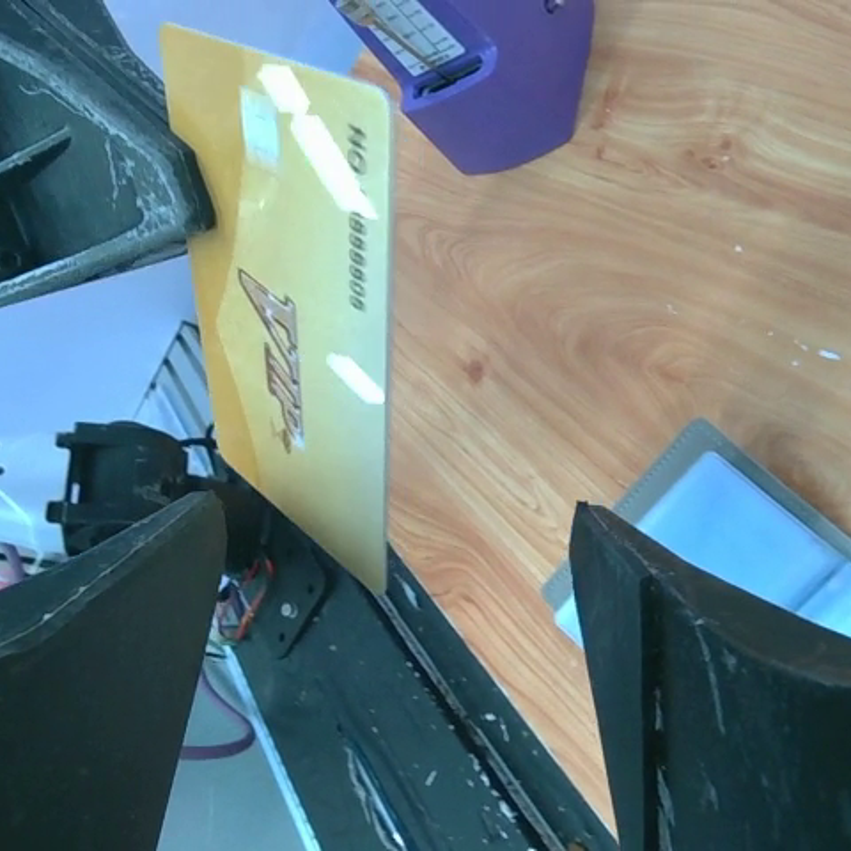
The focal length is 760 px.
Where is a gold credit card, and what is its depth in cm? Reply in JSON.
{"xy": [284, 124], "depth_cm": 10.4}
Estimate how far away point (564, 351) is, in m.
0.406
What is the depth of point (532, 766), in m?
0.355
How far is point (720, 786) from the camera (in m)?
0.074
